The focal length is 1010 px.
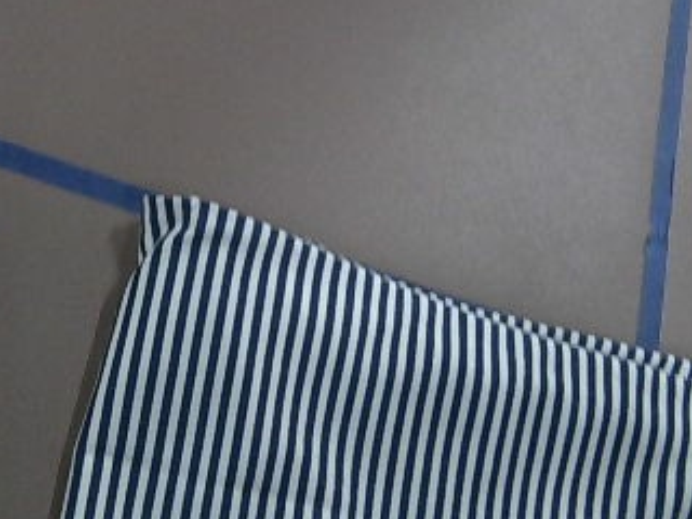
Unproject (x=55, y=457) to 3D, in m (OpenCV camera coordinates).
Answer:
(-0.095, 0.065, 0.326)

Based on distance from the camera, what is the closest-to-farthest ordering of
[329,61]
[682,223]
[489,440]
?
[489,440]
[329,61]
[682,223]

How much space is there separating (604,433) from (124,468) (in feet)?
0.581

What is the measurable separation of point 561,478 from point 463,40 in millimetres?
180

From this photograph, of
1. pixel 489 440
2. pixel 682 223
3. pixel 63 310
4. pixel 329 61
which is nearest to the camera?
pixel 63 310

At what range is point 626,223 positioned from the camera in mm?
416

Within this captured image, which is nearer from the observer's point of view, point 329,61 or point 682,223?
point 329,61

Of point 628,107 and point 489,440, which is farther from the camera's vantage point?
point 628,107

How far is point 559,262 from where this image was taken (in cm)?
40.2

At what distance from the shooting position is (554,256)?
40.2 centimetres

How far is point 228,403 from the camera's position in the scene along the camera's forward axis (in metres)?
0.340

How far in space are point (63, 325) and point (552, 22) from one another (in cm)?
24.2

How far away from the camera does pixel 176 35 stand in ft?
1.253

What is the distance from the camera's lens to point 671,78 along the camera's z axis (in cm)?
44.4

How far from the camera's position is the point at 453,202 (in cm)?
39.5

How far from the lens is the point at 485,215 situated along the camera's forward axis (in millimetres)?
398

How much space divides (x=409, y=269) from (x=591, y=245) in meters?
0.079

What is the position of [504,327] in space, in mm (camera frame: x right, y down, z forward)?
(60, 26, 383)

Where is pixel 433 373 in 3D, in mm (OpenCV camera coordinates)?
(31, 41, 365)

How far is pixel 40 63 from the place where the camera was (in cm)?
36.3

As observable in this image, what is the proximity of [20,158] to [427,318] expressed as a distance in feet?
0.515

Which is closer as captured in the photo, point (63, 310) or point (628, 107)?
point (63, 310)

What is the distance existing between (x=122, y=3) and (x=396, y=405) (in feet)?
0.600
